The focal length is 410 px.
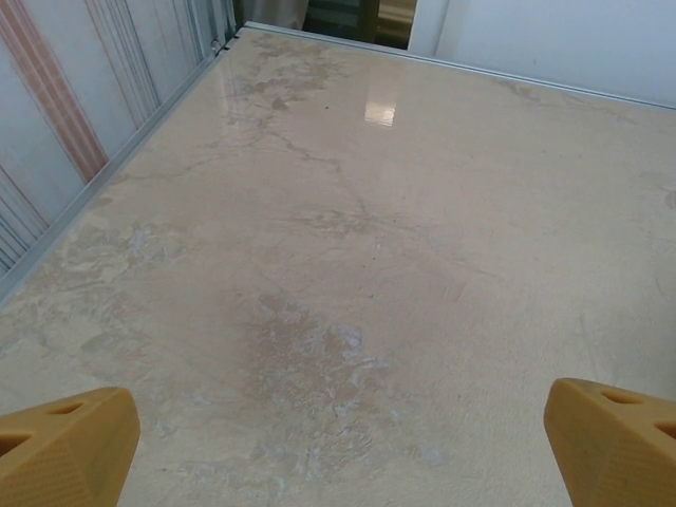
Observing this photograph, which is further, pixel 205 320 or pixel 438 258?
pixel 438 258

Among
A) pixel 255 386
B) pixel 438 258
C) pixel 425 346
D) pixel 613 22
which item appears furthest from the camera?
pixel 613 22

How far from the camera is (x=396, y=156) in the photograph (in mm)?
367

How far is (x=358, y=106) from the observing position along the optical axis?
16.13 inches

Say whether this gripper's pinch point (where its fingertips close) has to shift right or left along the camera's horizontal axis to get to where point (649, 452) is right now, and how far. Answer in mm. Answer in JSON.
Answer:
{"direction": "right", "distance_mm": 49}

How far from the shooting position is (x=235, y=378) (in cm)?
24.1

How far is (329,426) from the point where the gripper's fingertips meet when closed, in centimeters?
14.8

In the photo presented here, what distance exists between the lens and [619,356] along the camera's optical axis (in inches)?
10.30

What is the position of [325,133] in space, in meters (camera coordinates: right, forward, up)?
(-0.007, 0.380, 0.108)

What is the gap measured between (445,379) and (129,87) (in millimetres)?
402

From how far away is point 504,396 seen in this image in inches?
9.55

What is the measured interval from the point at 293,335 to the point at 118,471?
0.566 feet

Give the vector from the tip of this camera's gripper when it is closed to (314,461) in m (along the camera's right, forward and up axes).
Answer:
(-0.011, 0.123, -0.077)

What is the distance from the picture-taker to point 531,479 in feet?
0.71

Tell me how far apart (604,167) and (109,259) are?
42.3 centimetres

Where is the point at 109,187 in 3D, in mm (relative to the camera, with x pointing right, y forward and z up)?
(-179, 326, 51)

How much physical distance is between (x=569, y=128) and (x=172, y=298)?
1.308ft

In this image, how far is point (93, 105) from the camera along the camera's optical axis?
0.38 m

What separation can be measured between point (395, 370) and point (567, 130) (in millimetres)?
314

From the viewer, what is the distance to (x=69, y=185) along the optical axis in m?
0.37

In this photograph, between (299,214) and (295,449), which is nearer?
(295,449)

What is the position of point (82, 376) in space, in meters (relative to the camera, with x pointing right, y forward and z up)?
(-0.146, 0.237, -0.073)

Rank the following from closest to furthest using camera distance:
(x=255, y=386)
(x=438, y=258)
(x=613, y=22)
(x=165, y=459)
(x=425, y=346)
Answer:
(x=165, y=459)
(x=255, y=386)
(x=425, y=346)
(x=438, y=258)
(x=613, y=22)

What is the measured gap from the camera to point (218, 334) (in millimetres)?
257

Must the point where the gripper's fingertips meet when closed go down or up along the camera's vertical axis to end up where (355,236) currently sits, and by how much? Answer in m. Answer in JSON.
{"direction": "up", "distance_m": 0.045}

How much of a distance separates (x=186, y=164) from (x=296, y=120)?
0.363 ft
